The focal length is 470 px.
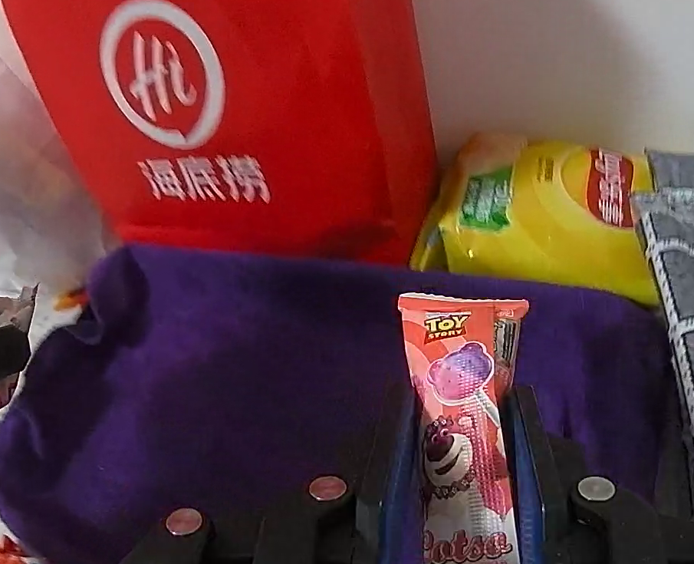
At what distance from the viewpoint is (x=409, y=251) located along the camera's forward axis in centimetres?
25.5

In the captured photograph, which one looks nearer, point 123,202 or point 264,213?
point 264,213

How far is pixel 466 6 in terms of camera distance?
0.24m

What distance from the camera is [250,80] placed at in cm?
19.3

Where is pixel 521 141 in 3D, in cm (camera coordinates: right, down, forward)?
(10.6, -8.9, 27.3)

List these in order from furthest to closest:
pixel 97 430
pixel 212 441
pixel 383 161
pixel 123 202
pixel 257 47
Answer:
pixel 123 202 → pixel 97 430 → pixel 212 441 → pixel 383 161 → pixel 257 47

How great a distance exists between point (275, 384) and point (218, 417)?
3.8cm

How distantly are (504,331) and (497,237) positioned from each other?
134mm

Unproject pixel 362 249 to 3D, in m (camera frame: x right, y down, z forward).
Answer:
(0.008, -0.017, 0.254)

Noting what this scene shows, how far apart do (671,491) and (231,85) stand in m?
0.27

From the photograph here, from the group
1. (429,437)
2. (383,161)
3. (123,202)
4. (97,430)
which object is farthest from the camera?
(123,202)

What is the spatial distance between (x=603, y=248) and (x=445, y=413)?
0.17 m

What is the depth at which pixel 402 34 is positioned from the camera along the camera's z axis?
8.65 inches

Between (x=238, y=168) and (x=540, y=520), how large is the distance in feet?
0.70

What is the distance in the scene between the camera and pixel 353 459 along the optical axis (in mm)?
88

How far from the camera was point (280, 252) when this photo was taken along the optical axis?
27.4cm

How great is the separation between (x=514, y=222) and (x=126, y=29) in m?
0.23

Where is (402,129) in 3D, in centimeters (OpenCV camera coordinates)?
(2.7, -7.8, 23.3)

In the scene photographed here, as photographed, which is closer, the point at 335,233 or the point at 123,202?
the point at 335,233

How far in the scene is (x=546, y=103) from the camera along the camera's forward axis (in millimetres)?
270

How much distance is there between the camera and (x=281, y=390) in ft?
0.82

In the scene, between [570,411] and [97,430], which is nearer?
[570,411]

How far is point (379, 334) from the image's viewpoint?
255 mm
